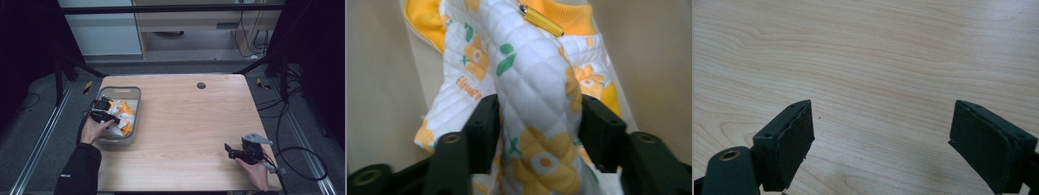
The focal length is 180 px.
range to the garment at [530, 69] (cm):
6.6
the spot at [539, 89] observed depth (cm):
6.3
depth reading for the spot at [662, 71] (cm):
12.0
camera range to the spot at [441, 185] (cm):
4.5
range to the spot at [523, 103] (cm):
6.6
